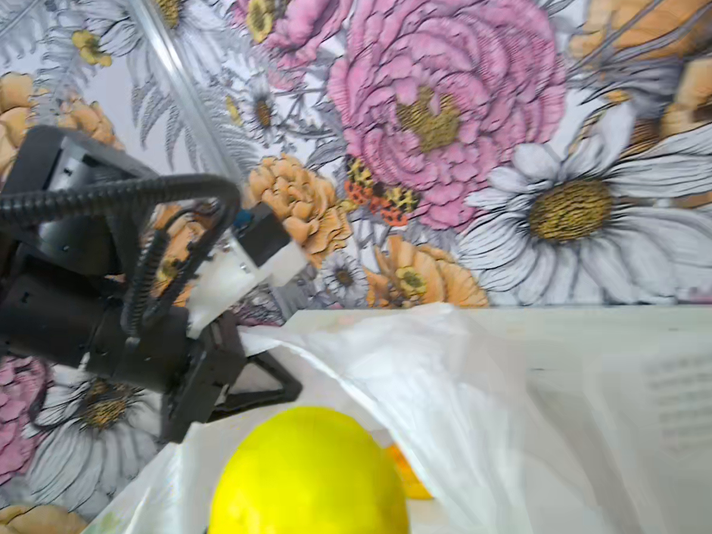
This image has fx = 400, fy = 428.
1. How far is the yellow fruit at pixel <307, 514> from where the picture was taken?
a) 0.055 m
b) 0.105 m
a
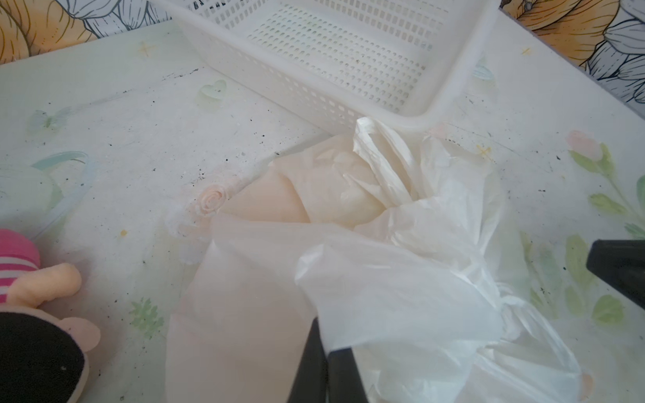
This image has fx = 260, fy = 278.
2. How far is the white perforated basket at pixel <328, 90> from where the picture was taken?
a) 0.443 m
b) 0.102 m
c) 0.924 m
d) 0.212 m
d
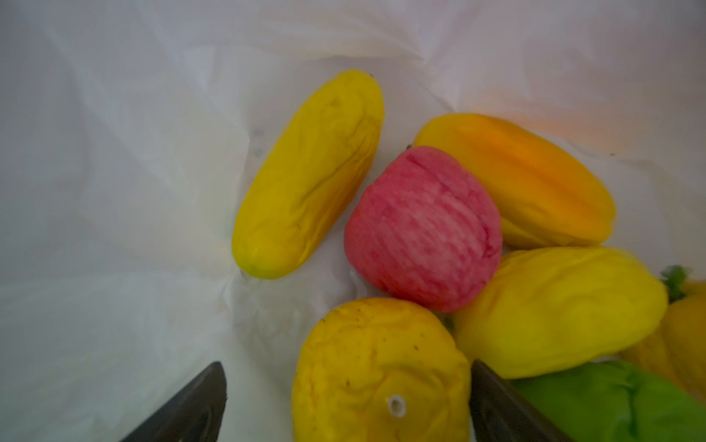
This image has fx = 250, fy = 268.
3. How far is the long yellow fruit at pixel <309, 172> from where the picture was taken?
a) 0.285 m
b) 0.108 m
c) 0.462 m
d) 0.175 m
b
